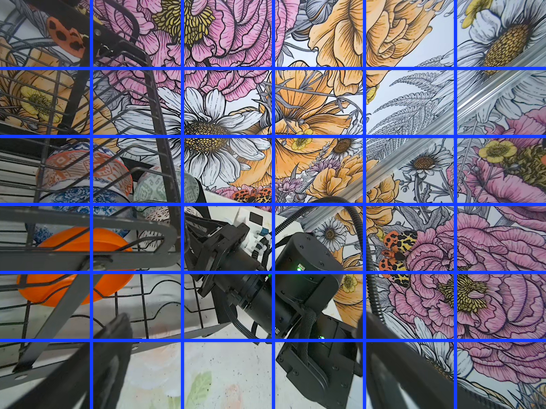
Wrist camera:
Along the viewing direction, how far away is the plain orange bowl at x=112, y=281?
Approx. 28.6 centimetres.

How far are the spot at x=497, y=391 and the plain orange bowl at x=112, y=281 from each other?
Approx. 81.0 centimetres.

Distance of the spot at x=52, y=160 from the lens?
Approx. 25.8 centimetres.

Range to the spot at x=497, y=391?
Approx. 57.6 centimetres.

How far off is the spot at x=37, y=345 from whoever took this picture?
Approx. 15.5 centimetres.

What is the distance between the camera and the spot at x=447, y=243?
Approx. 68.5 centimetres.

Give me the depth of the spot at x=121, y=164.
Approx. 31.4 centimetres.

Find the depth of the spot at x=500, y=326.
Approx. 59.3 centimetres.

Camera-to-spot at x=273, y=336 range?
Approx. 27.7 centimetres.

